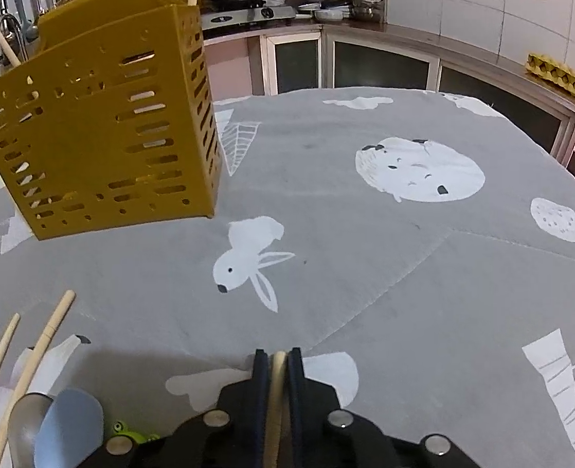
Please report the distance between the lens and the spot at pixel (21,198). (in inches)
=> 6.6 in
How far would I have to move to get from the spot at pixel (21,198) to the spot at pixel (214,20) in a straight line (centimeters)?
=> 109.5 cm
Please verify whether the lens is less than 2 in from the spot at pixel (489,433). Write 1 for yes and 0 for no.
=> 0
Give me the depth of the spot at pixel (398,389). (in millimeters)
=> 112 mm
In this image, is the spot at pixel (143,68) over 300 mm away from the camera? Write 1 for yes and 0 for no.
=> 0
